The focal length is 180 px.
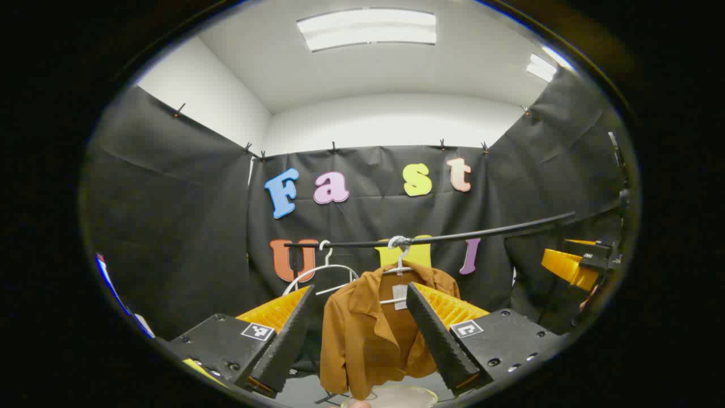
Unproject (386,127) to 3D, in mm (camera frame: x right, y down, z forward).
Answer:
(194, -891, 1624)

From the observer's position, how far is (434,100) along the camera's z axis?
1.707 metres

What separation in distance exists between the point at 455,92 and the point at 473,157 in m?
1.436

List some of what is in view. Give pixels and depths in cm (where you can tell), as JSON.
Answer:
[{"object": "black rail", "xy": [453, 237], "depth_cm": 36.0}, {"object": "empty hanger", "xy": [327, 265]}, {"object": "brown shirt", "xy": [371, 335], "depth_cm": 34.4}, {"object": "white hanger", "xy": [400, 268]}]

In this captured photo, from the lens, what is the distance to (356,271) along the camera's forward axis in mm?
875

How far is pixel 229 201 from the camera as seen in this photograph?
86.6 cm

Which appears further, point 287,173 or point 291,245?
point 287,173

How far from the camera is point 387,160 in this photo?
1085 mm

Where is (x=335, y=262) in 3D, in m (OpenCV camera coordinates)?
(-0.158, 0.318, 0.892)

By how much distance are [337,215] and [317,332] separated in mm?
767

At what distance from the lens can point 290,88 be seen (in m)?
1.680

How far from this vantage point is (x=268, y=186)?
1051 mm

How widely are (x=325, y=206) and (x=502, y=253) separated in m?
1.128

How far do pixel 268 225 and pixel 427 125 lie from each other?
5.512ft

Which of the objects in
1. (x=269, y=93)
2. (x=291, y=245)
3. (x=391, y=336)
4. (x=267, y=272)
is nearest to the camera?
(x=391, y=336)

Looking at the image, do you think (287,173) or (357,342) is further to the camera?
(287,173)

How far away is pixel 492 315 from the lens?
6.8 cm

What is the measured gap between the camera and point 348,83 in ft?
5.585
